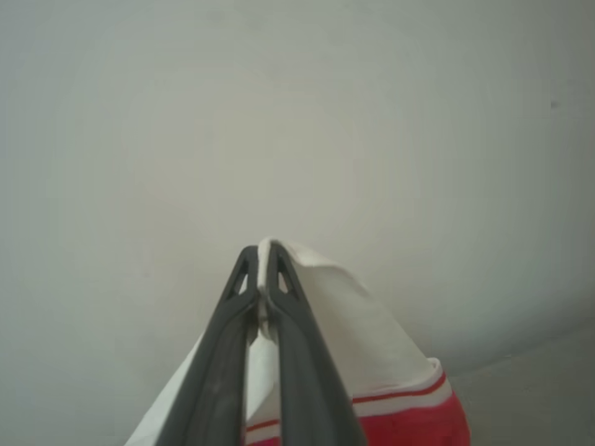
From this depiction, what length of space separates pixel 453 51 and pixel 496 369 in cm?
34.9

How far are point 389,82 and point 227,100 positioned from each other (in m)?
0.187

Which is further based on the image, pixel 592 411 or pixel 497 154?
pixel 497 154

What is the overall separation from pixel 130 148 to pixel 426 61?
0.371m

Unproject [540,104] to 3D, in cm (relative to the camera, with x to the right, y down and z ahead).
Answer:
(27.5, -13.5, 35.6)

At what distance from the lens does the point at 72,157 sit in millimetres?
381

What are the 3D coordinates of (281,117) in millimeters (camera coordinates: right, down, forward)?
(-19, -124, 355)

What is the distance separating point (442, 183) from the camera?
392mm

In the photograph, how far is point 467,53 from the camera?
0.337 meters

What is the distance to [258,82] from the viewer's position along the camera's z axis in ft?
1.131

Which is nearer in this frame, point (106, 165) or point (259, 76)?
point (259, 76)

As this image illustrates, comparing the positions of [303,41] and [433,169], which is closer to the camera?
[303,41]

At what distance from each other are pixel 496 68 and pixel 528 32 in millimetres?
47

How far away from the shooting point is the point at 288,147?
1.221 ft

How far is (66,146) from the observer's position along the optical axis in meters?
0.376

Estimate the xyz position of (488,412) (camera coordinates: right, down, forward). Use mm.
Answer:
(184, 183, 298)

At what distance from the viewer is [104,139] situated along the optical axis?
1.233 feet

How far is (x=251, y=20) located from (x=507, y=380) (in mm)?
474

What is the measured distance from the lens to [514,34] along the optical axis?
1.088 ft

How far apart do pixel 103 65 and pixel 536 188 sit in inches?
21.92

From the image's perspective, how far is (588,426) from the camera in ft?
0.856
